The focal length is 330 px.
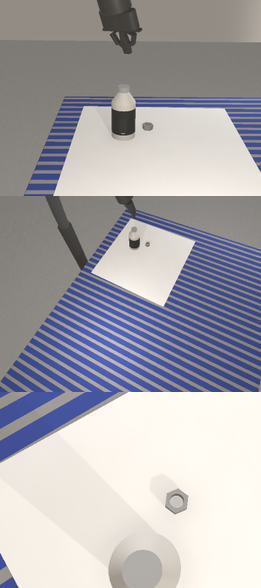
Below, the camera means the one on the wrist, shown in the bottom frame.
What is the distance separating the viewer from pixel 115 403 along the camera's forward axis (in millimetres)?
430

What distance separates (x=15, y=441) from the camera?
433mm

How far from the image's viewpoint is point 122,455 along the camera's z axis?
16.38 inches

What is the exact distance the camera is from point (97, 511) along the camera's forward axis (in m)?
0.41

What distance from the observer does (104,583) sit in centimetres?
39.0

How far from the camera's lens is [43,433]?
43.2 cm

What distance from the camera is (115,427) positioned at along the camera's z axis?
0.42 m

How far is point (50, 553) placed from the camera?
40.2 centimetres

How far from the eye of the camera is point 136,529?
0.40 m
